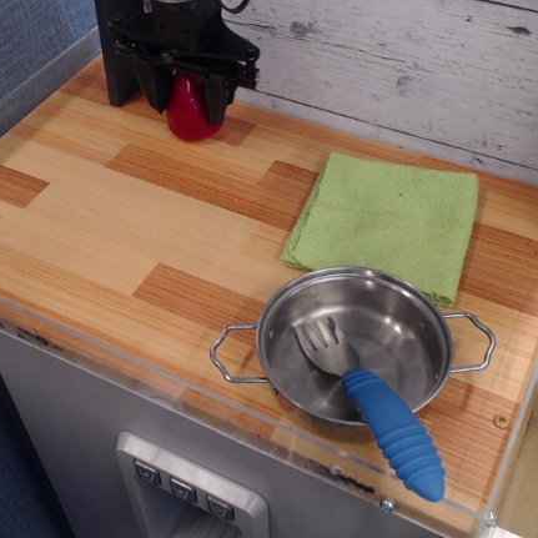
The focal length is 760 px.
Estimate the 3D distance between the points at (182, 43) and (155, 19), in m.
0.022
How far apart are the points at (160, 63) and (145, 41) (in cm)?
2.3
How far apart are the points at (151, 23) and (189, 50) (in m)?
0.036
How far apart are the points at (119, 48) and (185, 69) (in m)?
0.048
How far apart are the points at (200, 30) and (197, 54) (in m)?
0.015
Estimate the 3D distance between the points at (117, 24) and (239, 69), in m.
0.084
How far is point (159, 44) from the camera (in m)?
0.488
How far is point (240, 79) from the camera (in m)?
0.499
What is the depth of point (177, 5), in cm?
44.5
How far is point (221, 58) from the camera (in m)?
0.484
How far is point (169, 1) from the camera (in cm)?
44.3
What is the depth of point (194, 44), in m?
0.478
